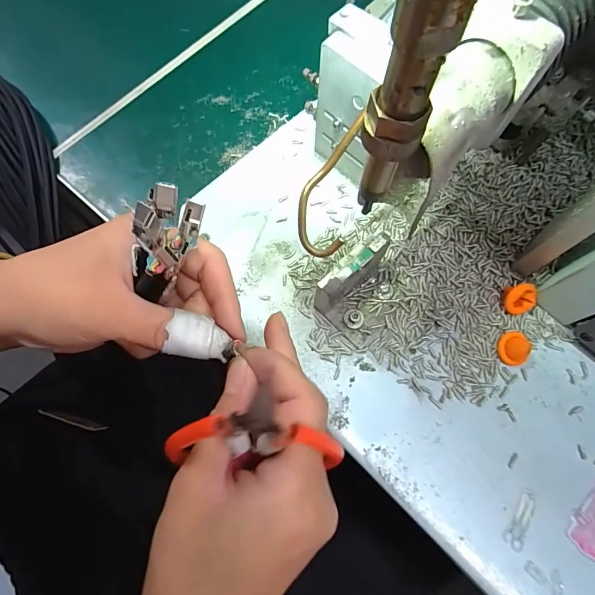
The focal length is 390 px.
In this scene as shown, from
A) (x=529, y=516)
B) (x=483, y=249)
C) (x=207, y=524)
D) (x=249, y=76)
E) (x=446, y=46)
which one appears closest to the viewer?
(x=446, y=46)

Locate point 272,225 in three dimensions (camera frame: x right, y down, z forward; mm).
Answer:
(-17, -49, 266)

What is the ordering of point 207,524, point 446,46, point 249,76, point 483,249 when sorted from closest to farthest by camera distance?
point 446,46
point 207,524
point 483,249
point 249,76

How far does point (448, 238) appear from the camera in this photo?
0.260 m

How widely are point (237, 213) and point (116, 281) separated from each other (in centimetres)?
11.6

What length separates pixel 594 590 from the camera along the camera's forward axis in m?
0.198

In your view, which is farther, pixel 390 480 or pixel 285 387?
pixel 390 480

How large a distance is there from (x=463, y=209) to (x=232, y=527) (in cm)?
23.7

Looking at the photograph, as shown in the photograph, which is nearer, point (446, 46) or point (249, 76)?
point (446, 46)

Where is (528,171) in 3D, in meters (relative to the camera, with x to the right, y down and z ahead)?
(0.164, -0.089, 0.276)

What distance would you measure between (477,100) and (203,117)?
23.1 cm

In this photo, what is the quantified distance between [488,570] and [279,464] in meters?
0.146

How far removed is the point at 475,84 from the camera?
5.56 inches

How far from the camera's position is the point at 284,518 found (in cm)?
13.2

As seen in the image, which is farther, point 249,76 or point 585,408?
point 249,76

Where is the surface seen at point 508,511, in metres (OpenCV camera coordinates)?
(0.114, 0.115, 0.210)

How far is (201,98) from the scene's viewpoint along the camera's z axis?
31.7 centimetres

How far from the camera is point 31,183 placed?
11.60 inches

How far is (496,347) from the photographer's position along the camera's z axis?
0.238 meters

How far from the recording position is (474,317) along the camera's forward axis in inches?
9.61

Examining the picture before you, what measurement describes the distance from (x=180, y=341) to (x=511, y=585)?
206 millimetres

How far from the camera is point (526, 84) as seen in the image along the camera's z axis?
144 mm

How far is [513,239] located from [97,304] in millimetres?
251
